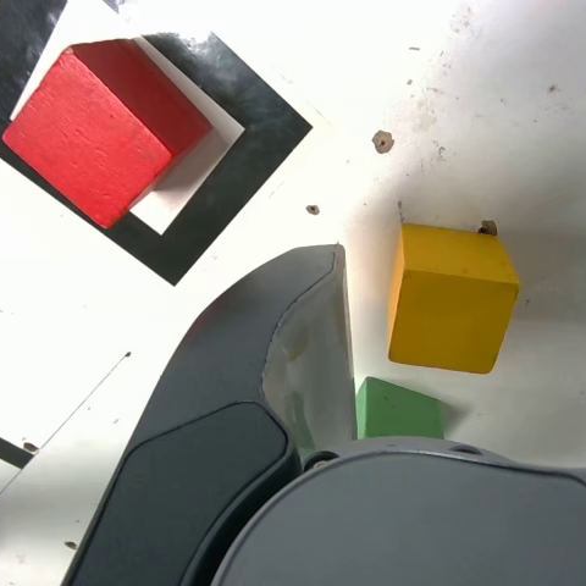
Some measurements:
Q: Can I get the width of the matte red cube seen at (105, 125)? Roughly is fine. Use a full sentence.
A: The width across the matte red cube seen at (105, 125) works out to 2 inches.
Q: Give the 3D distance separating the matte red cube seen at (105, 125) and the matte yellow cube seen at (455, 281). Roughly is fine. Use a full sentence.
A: As the crow flies, the matte red cube seen at (105, 125) to the matte yellow cube seen at (455, 281) is 5 inches.
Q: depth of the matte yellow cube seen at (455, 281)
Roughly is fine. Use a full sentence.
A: Judging by eye, the matte yellow cube seen at (455, 281) is 6 inches from the camera.
